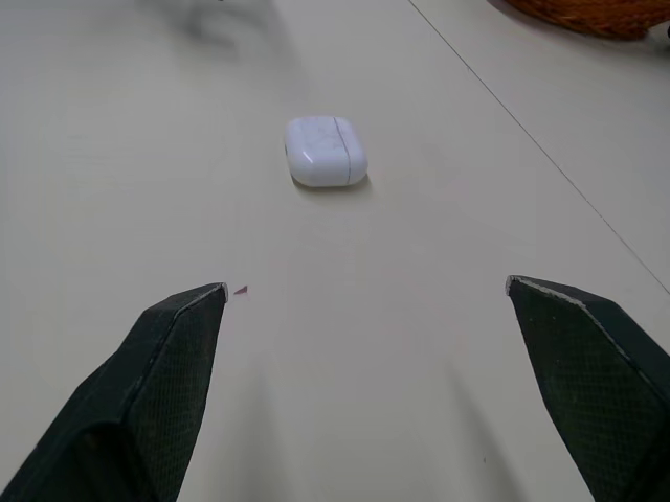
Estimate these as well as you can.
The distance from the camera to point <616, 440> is 6.4 cm.
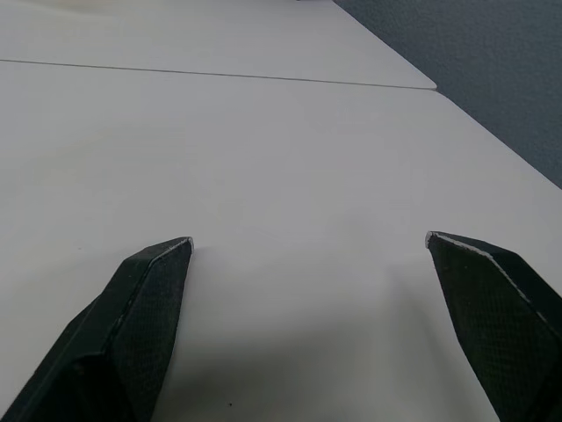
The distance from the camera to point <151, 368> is 7.0 cm.
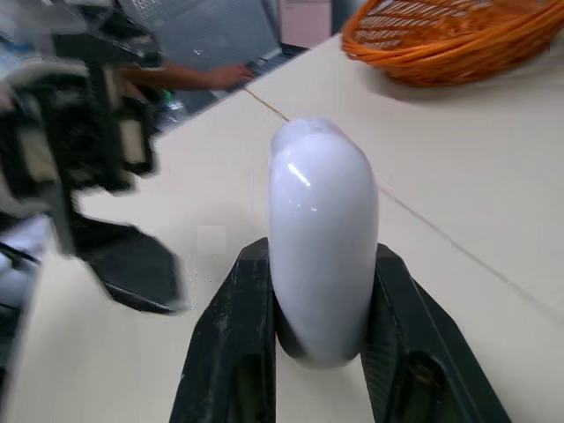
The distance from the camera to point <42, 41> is 12.7 cm.
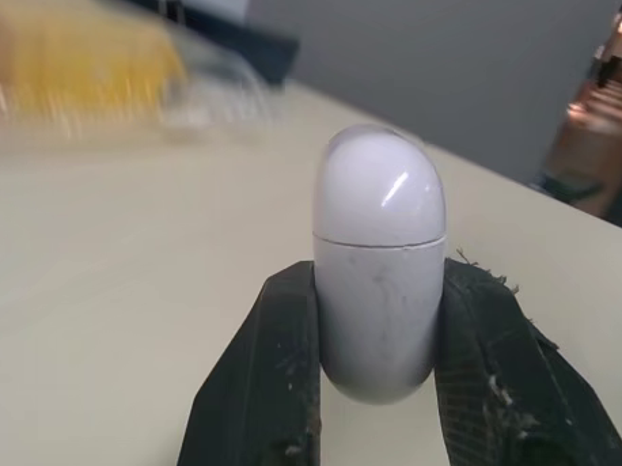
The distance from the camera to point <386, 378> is 7.8 cm.
